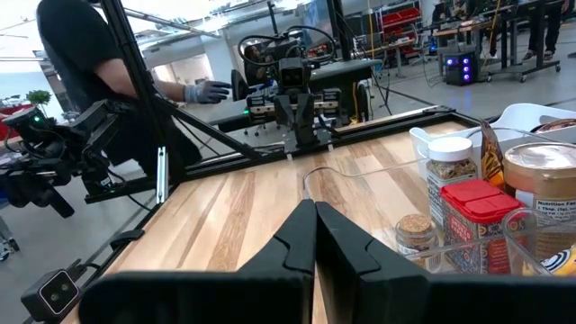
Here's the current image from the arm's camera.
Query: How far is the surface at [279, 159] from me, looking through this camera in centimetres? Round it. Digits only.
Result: 77
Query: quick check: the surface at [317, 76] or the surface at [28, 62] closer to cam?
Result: surface at [317, 76]
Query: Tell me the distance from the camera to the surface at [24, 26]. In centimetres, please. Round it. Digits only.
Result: 389
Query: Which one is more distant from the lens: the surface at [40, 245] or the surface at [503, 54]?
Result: surface at [503, 54]
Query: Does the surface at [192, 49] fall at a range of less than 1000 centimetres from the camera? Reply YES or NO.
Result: YES.
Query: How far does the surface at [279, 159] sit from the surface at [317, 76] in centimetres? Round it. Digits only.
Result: 54
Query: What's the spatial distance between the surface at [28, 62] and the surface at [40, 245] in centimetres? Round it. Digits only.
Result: 280
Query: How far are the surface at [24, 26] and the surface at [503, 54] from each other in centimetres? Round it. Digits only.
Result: 669
